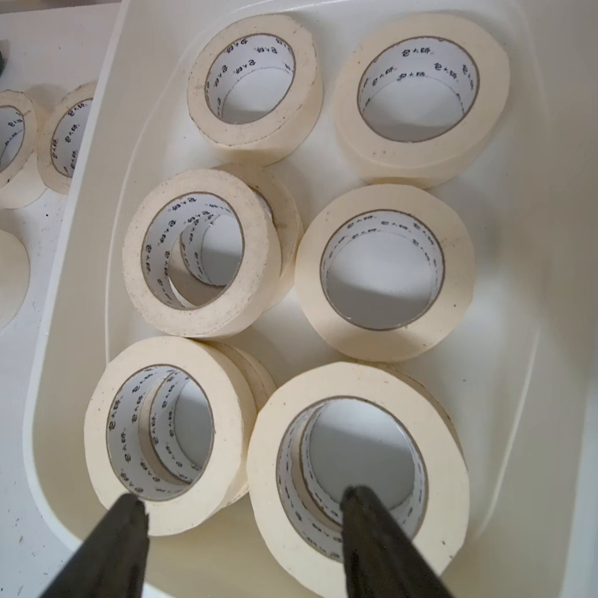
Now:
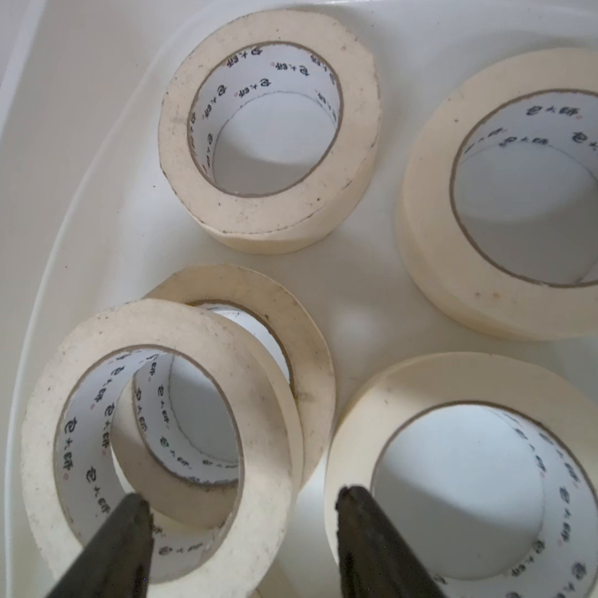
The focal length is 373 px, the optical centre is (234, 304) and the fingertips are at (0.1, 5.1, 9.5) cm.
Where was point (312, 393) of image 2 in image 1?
[285, 223]
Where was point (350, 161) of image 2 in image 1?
[300, 93]
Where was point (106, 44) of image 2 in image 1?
[153, 47]
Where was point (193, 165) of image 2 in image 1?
[209, 111]
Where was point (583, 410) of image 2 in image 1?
[430, 202]
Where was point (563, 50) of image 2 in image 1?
[418, 15]
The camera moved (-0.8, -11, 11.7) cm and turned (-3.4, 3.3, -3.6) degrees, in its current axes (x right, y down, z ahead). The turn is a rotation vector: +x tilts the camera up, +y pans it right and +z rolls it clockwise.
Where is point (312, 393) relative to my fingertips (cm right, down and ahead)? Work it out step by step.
Same point in image 1: (285, 223)
Lens distortion: small, but non-square pixels can throw off triangulation
Depth by eye ≈ 16.7 cm
Right of the camera ≈ 3.5 cm
Down from the camera ≈ 3.7 cm
From the fingertips = (right, down, depth) - fingertips = (3.5, 3.7, 16.7) - (0.1, 5.1, 9.5) = (3.4, -1.4, 7.2) cm
Would closing now pinch that exact spot? no
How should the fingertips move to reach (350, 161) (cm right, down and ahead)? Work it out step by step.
Same point in image 1: (300, 93)
Lens distortion: small, but non-square pixels can throw off triangulation
Depth by eye ≈ 17.9 cm
Right of the camera ≈ 5.6 cm
Down from the camera ≈ -6.4 cm
From the fingertips = (right, down, depth) - fingertips = (5.6, -6.4, 17.9) - (0.1, 5.1, 9.5) = (5.5, -11.5, 8.4) cm
Would closing now pinch that exact spot? no
